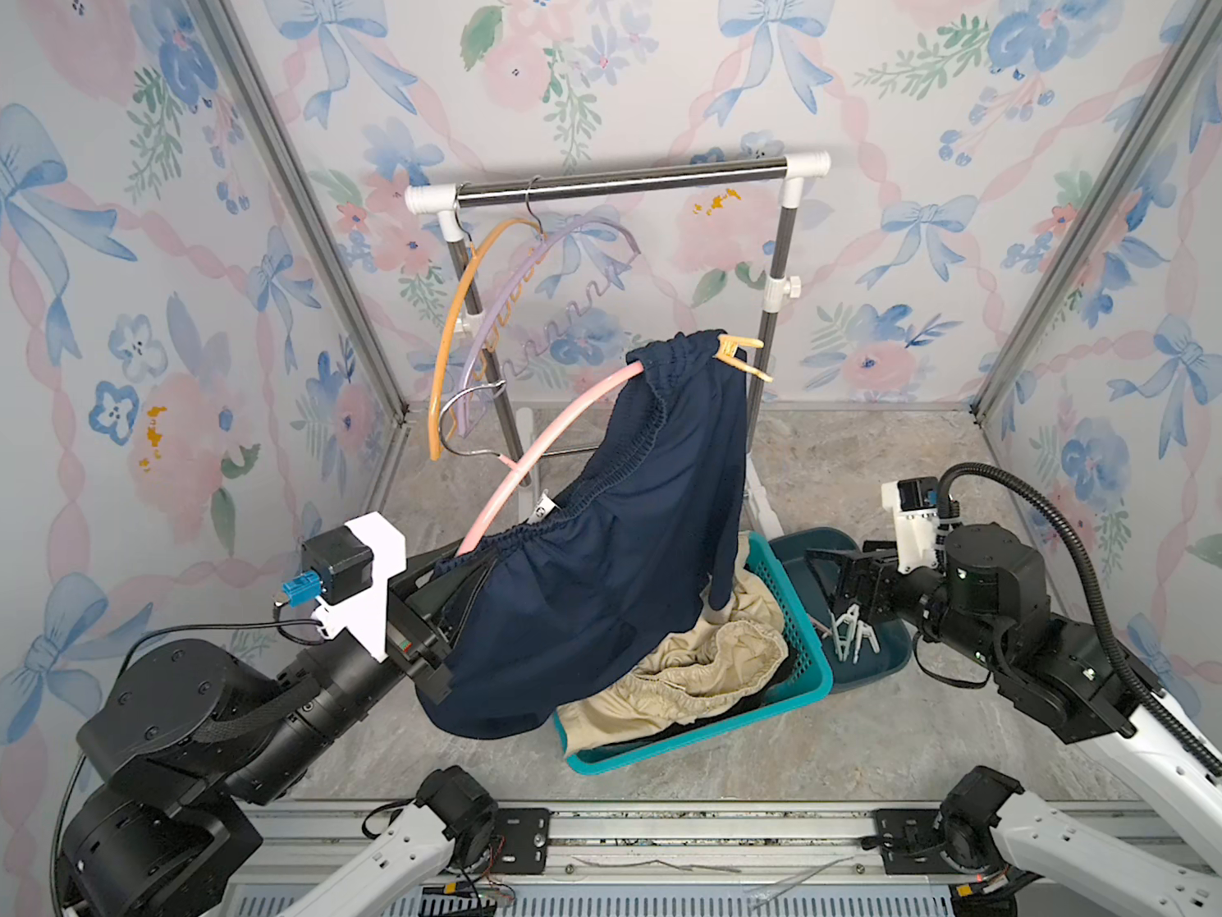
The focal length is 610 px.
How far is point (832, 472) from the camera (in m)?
1.14
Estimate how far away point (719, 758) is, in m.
0.82
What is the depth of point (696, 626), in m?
0.79
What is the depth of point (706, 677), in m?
0.75
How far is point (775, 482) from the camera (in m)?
1.12
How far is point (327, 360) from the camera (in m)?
1.03
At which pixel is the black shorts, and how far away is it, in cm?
(785, 676), 81.5 cm
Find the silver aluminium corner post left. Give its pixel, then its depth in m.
(329, 248), 0.973 m
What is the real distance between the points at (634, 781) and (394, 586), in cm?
53.4
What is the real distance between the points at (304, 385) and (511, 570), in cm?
68.3
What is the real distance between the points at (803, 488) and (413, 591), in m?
0.82
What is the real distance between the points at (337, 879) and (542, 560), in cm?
36.9
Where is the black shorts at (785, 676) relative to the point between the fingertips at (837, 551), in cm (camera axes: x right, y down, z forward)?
-3.4, 18.1, 11.7
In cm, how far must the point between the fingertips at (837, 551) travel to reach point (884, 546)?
5.3
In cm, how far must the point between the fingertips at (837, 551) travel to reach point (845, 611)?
9.4
